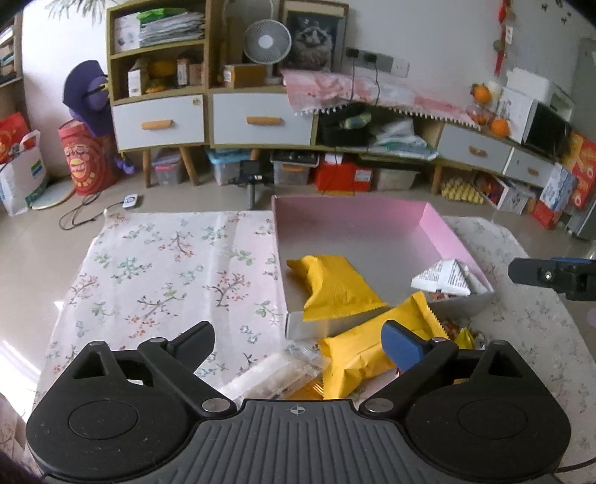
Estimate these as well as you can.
Taking the pink box near [432, 223] as the reference, how far behind it is pixel [498, 206] in depth (metres)? Leave out the unit.
0.83
Between pixel [103, 109] and the counter near [167, 268], which is nearer the lens?
counter near [167, 268]
Can you tell how much farther the camera is from pixel [510, 97] than from pixel [171, 96] (metres)? Leave out the unit.
0.17
I want the one farther from the camera, pixel [362, 193] or pixel [262, 97].
pixel [362, 193]
